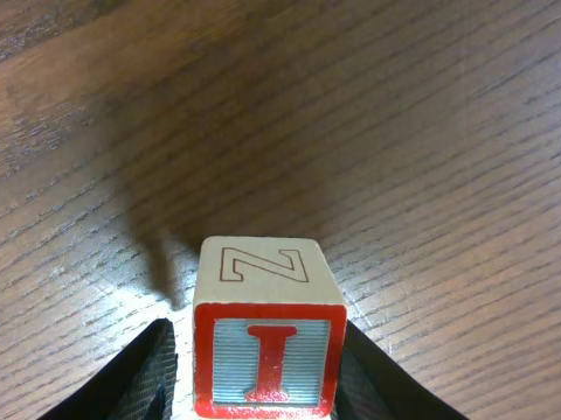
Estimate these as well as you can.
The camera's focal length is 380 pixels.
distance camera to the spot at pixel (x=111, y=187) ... 9 cm
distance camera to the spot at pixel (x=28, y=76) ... 8 cm
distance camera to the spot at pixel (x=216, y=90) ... 9 cm
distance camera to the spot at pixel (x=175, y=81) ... 8 cm
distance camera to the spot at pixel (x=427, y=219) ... 10 cm
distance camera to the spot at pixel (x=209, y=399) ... 8 cm
